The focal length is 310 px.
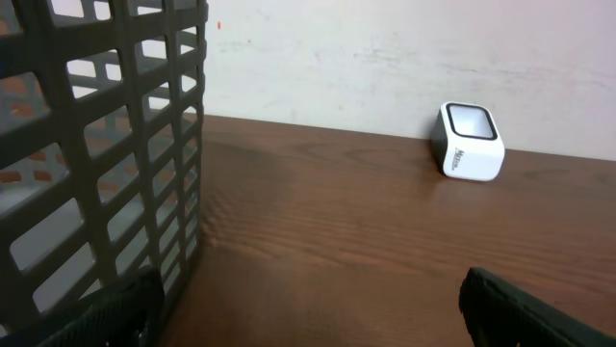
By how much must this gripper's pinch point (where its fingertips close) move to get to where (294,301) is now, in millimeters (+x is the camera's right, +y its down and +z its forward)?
(-13, 79, 182)

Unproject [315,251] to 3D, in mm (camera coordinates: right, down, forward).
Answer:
(6, 82, 333)

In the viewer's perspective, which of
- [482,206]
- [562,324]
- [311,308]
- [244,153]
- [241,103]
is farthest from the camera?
[241,103]

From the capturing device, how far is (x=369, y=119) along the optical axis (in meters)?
0.599

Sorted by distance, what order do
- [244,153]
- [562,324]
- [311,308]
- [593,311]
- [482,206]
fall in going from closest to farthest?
[562,324] < [311,308] < [593,311] < [482,206] < [244,153]

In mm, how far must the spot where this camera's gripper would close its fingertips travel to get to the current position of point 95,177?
91

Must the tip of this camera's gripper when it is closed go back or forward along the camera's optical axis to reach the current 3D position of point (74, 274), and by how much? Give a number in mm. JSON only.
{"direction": "forward", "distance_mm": 33}

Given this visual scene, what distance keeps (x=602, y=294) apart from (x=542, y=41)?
0.403 meters

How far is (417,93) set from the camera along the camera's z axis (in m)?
0.570

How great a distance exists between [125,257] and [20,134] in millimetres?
94

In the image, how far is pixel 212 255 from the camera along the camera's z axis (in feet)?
1.021

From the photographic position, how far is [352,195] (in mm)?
429

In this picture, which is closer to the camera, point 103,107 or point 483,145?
point 103,107

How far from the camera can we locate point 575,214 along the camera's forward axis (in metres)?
0.448

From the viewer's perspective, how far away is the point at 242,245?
328 millimetres

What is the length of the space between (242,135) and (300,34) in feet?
0.651

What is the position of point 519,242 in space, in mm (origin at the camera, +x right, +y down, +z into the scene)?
(258, 84, 381)

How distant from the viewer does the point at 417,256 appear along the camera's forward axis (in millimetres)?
341

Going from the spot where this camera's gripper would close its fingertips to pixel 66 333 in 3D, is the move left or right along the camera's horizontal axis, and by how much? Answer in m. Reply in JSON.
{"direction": "left", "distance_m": 0.047}

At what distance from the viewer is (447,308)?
0.288 metres

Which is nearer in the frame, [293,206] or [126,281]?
[126,281]

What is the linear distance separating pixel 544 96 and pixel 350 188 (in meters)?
0.423

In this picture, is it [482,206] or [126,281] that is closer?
[126,281]

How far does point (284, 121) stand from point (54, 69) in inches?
20.59

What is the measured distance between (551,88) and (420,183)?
1.077 feet

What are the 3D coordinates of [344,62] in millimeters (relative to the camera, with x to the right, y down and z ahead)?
(60, -195, 546)

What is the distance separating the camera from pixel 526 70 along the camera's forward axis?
0.541 meters
